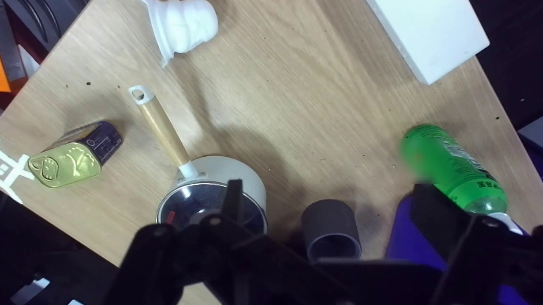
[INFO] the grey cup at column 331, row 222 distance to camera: 493 mm
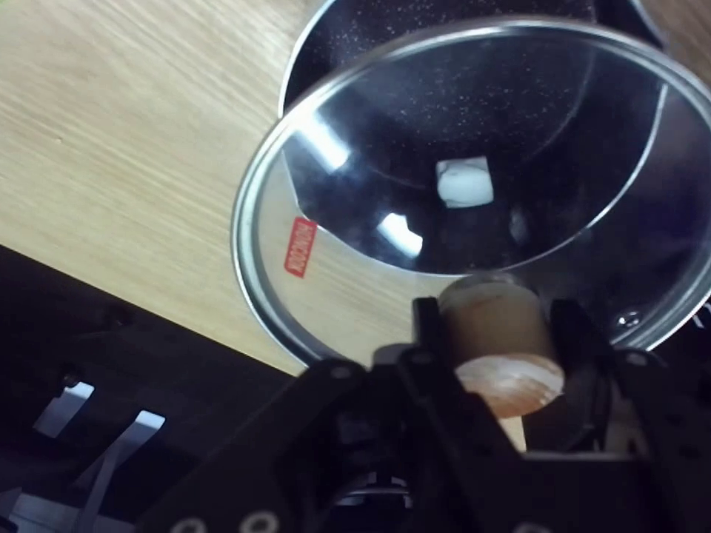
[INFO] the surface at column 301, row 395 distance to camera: 111 mm
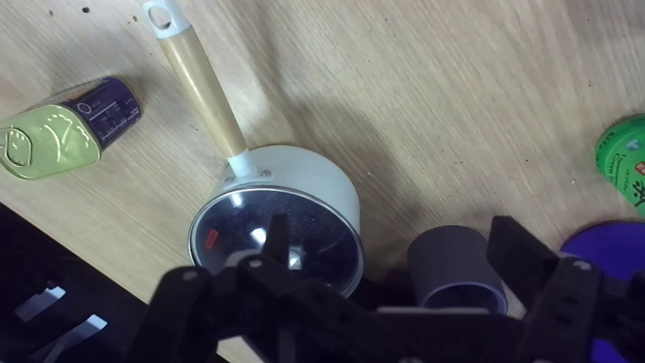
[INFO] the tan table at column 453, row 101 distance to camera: 337 mm
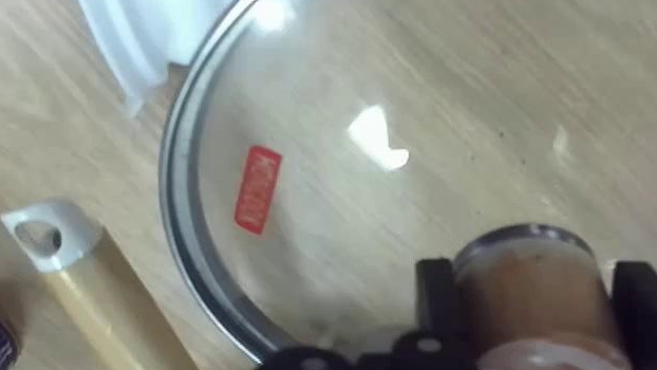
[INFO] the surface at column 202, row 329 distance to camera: 371 mm
